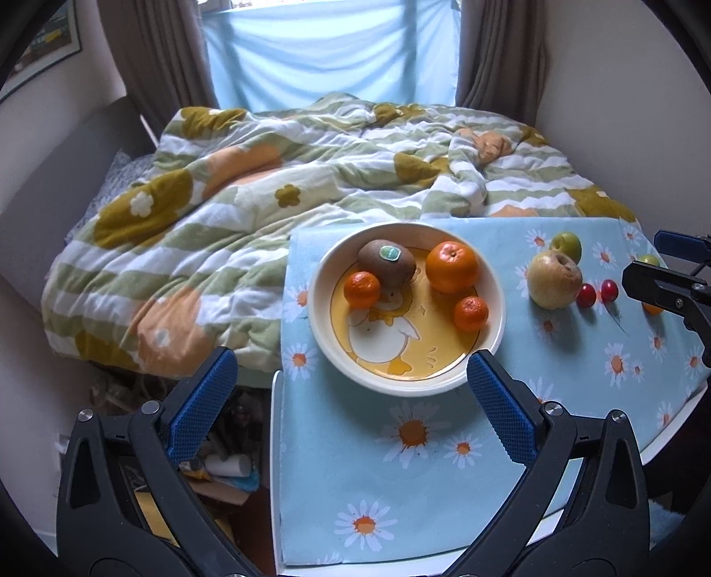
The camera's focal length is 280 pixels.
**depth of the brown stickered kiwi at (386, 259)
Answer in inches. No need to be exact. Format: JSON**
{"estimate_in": 11}

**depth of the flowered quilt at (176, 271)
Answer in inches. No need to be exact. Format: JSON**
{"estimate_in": 23}

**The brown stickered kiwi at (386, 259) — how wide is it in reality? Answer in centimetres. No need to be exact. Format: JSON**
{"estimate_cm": 4}

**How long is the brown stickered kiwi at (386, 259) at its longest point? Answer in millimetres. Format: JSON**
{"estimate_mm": 61}

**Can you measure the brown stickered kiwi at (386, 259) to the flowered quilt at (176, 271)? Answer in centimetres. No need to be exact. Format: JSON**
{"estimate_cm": 55}

